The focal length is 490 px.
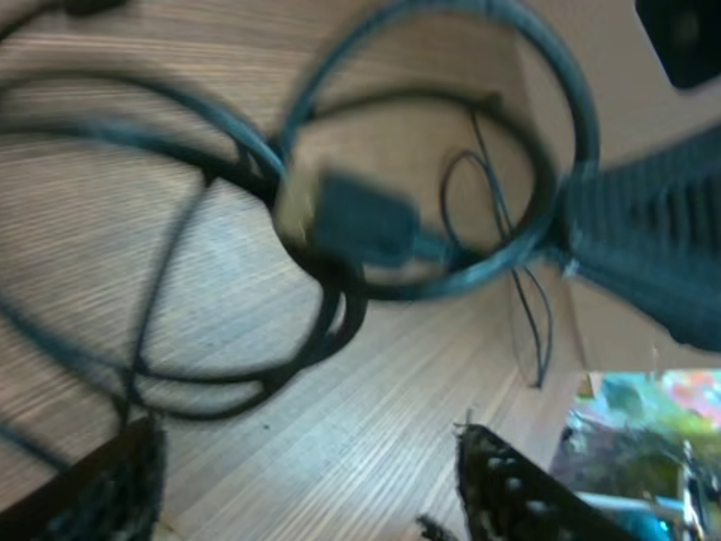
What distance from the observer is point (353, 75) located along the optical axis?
404 millimetres

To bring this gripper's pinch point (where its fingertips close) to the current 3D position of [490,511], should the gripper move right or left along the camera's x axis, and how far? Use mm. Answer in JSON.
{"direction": "right", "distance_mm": 31}

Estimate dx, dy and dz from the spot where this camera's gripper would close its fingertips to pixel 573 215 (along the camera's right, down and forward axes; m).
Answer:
(0.057, -0.046, 0.019)

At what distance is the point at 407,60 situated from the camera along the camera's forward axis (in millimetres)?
487

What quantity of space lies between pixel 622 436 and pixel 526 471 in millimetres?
2559

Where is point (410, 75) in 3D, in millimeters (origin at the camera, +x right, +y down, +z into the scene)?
(49, -193, 489)

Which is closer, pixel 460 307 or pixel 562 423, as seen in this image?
pixel 460 307

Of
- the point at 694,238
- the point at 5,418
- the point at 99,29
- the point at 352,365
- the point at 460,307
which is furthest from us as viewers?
the point at 460,307

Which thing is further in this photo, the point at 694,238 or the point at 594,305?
the point at 594,305

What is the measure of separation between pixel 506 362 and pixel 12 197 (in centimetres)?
53.7

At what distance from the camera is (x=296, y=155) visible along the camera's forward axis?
329 mm

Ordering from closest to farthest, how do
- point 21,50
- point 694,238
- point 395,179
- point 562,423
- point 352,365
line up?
point 694,238 < point 21,50 < point 352,365 < point 395,179 < point 562,423

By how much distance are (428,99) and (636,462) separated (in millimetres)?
2250

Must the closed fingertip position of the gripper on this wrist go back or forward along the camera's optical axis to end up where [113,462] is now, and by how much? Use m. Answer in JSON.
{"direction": "back", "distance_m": 0.023}

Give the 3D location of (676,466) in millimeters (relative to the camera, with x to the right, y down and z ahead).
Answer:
(1297, 808, 2100)

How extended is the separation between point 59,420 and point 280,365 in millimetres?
130

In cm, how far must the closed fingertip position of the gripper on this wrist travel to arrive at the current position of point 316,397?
22.9

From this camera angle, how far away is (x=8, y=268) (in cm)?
18.1

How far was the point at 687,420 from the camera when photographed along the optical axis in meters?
2.12

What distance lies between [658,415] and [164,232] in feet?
8.04

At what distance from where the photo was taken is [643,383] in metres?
2.17

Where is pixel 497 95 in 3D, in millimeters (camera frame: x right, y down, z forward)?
(190, -244, 695)

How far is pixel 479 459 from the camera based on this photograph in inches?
3.61

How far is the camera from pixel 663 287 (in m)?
0.11

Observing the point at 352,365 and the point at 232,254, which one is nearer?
the point at 232,254

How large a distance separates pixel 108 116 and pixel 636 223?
22.2 centimetres

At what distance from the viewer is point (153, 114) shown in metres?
0.24
